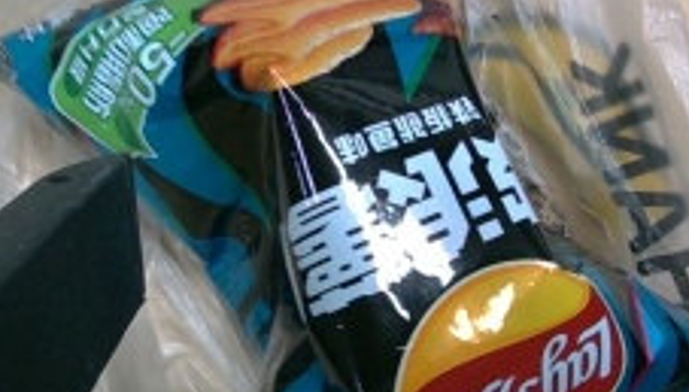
Q1. Depth of the spot at pixel x=374, y=332 from the viewer? Give it in cm. Reply in plain English.
A1. About 13.2 centimetres from the camera.

Q2. Taking depth into account, what's the distance between the spot at pixel x=374, y=332 and the spot at pixel x=435, y=375? Give it in cm. Reply in plain English.
A2. approx 1.5 centimetres

Q3. If you measured straight from the spot at pixel x=298, y=183 to the spot at pixel x=341, y=305 with a ruler, what would you get? Give it in cm. Reply in plain English.
A3. About 2.6 centimetres, straight-line.

Q4. Estimate, in the real 3D scene, the distance from the spot at pixel x=465, y=120 to the spot at pixel x=508, y=50. Give it in cm. Reply in plain English.
A4. 12.0 centimetres

Q5. Does the spot at pixel x=435, y=375 appear closer to the camera than the spot at pixel x=508, y=50 in this picture?
A5. Yes.

